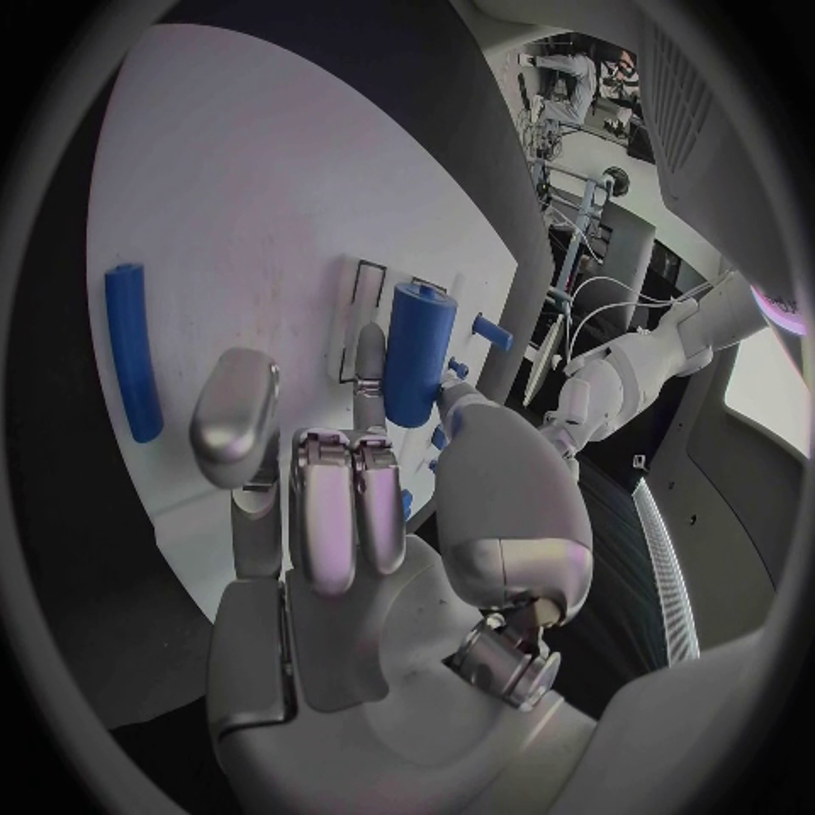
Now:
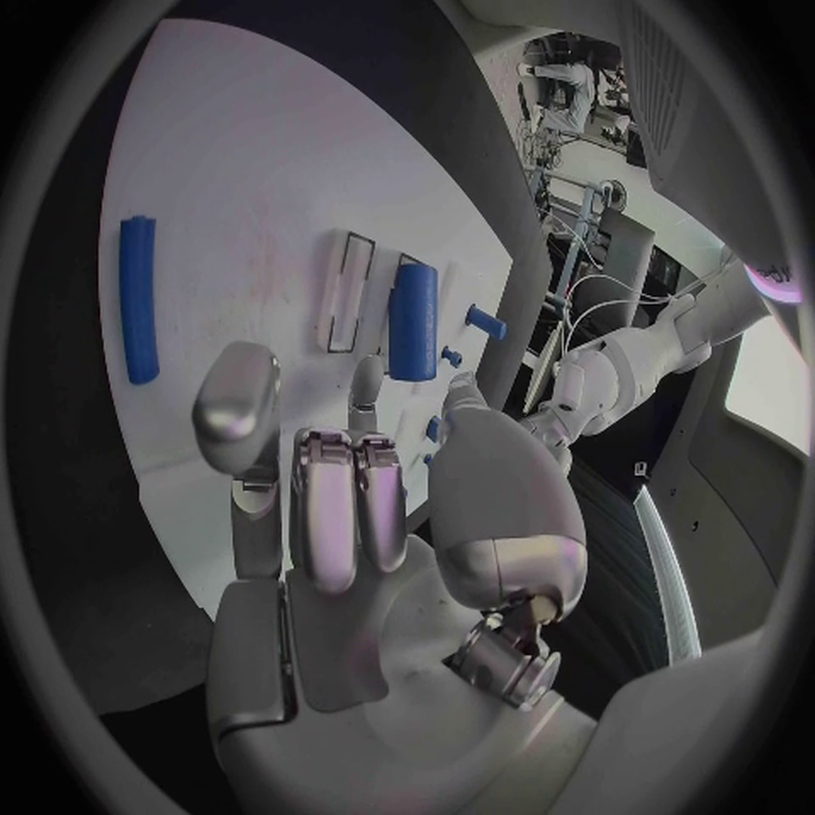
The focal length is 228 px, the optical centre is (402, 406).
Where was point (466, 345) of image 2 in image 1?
[471, 355]
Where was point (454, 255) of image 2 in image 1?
[462, 267]
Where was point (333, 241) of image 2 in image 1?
[342, 269]
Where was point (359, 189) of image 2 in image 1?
[367, 209]
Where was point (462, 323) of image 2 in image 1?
[469, 333]
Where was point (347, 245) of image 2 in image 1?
[357, 274]
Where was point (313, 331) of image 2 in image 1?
[323, 361]
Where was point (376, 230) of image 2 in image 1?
[385, 251]
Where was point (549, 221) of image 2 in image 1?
[549, 213]
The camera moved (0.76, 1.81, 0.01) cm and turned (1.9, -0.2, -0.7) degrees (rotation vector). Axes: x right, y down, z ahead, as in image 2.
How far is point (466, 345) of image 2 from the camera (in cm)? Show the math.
Same point in image 1: (471, 355)
Lens distortion: too large to triangulate
Estimated depth: about 27.1 cm
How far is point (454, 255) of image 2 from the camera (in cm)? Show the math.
Same point in image 1: (462, 267)
Lens distortion: too large to triangulate
Estimated depth: about 18.7 cm
